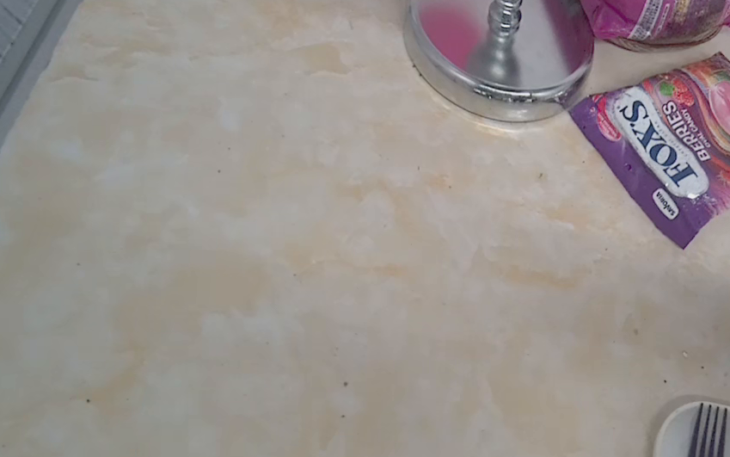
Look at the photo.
The distance from the camera to the spot at pixel <354, 134> is 41 cm.
Given the spot at pixel <709, 111> and the spot at pixel <534, 393>, the farther one from the lens is the spot at pixel <709, 111>.
The distance from the camera to the spot at pixel <451, 261> is 36 cm.
The camera sees the spot at pixel <159, 308> at a depth of 35 cm.
The range from the camera to the spot at pixel <708, 268> is 36 cm.
The z-distance from the camera to the spot at pixel <363, 15> is 47 cm.
